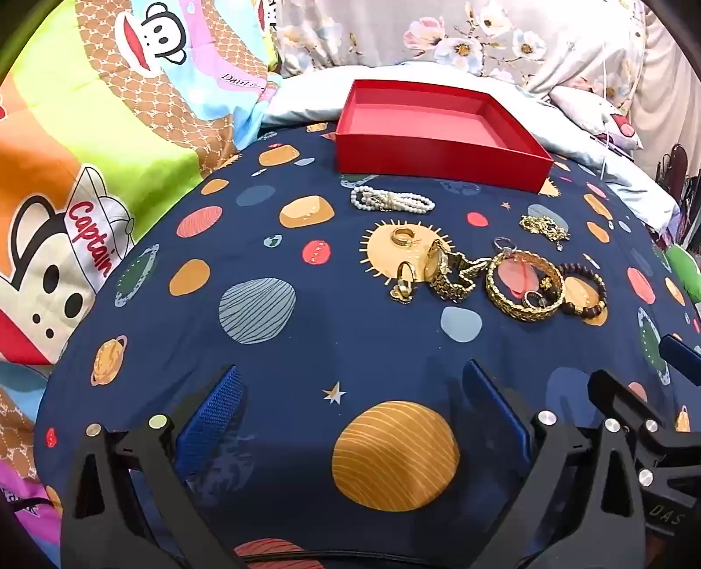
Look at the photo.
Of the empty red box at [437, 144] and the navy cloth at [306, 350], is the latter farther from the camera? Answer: Nope
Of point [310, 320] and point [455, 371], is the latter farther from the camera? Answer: Nope
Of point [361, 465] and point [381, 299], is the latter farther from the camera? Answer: Yep
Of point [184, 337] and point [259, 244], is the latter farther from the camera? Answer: Yep
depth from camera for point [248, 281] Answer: 167 mm
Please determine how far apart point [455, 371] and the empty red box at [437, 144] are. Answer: 207 mm
